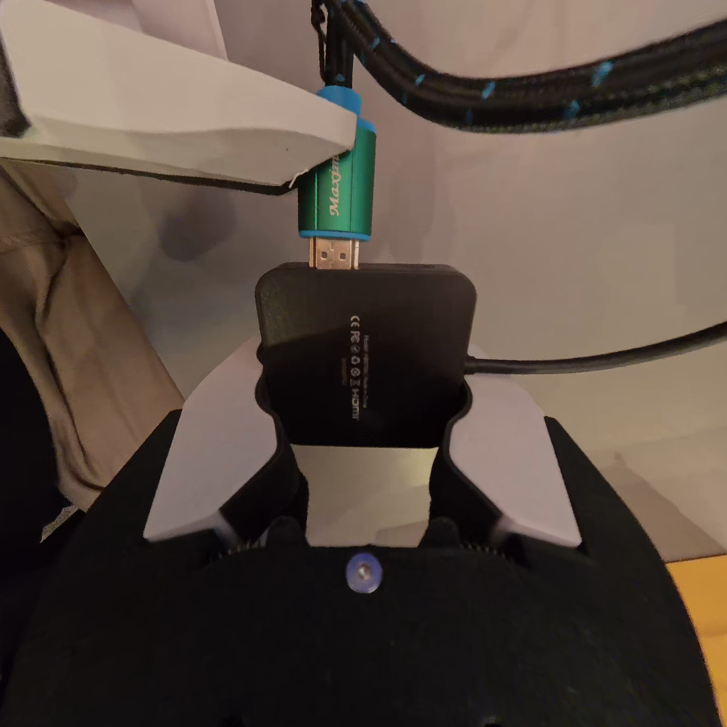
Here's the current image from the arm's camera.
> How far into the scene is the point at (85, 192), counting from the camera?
around 16.9cm
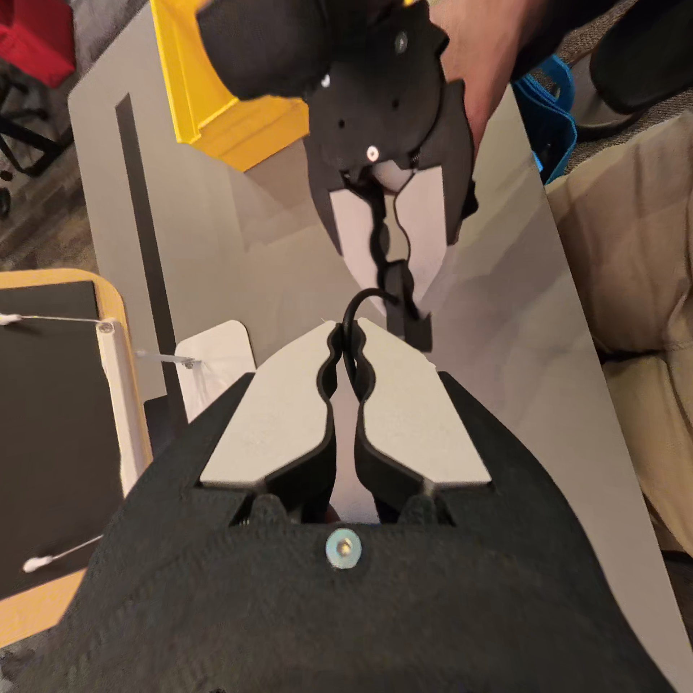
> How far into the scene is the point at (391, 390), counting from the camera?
around 8.7cm
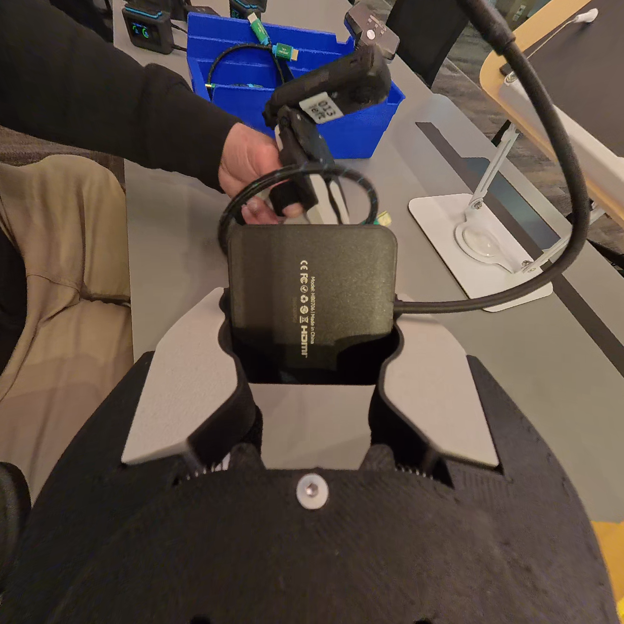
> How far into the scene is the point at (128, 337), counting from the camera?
around 29.7cm
